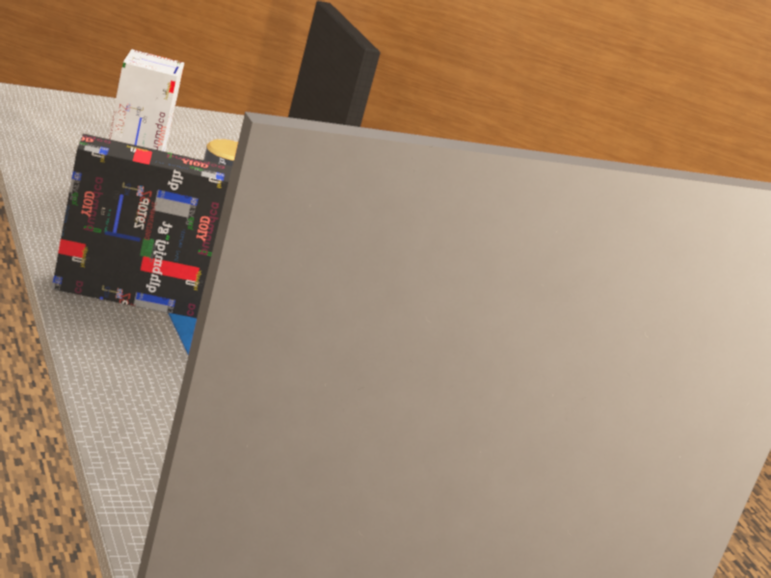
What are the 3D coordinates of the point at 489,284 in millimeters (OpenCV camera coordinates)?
(81, -3, 1057)

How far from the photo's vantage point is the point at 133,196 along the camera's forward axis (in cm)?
161.2

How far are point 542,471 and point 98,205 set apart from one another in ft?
2.297

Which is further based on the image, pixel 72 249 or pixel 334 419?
pixel 72 249

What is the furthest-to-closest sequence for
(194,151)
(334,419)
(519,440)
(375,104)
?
(375,104) > (194,151) > (519,440) > (334,419)

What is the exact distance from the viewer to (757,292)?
116.0 cm

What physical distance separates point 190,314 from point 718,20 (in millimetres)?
2687

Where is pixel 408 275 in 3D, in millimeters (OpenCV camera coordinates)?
(17, -10, 1026)

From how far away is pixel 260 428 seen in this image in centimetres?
104.7

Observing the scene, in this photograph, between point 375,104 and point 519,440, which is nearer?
point 519,440

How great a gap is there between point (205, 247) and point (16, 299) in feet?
6.733

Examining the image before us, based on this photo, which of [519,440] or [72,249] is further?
[72,249]

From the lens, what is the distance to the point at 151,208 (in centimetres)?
162.0

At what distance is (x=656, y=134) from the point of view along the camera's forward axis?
4.097 meters

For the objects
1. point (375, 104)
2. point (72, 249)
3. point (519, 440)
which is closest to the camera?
point (519, 440)

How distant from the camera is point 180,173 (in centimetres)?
160.4

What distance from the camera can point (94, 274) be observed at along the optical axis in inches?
65.05

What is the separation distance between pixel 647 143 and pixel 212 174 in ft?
8.878

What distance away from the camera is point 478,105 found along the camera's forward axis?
4.192m

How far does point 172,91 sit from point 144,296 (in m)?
0.323

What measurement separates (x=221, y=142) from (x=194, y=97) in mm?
2502

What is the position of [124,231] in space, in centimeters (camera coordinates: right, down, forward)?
(-31.5, -6.9, 163.1)

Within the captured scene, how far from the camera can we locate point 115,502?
51.53 inches
